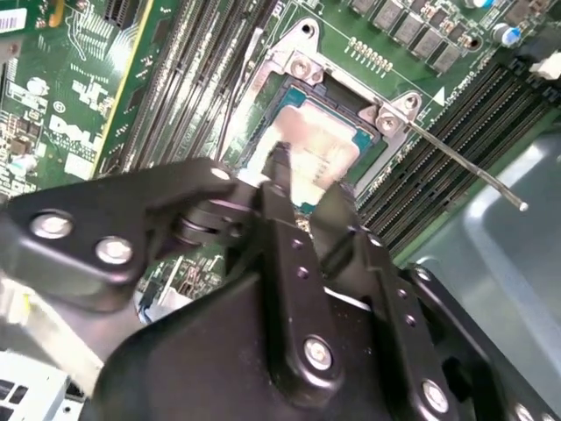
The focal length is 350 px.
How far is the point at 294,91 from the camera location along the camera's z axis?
0.150 meters

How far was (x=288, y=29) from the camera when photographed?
0.462 ft

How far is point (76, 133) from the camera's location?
0.170 metres

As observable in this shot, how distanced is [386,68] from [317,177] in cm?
5.7

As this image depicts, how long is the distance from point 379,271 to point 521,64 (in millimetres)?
103

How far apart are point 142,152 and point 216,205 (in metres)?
0.090

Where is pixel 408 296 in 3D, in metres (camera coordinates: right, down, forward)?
(0.035, 0.024, 0.094)

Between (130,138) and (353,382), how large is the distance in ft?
0.479

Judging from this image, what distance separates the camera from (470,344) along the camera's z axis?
0.307 ft

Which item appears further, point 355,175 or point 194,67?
point 355,175

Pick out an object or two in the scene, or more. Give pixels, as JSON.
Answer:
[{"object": "thin locking lever", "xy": [465, 167]}]

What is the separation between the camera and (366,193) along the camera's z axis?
18.3 cm

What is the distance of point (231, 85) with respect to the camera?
0.153m

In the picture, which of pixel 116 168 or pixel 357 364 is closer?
pixel 357 364

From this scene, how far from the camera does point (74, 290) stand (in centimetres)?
6.1

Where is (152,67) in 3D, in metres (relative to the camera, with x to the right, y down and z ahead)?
(-0.053, -0.059, 0.145)

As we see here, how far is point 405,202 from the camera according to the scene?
0.597 feet

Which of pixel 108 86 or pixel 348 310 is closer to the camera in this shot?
pixel 348 310
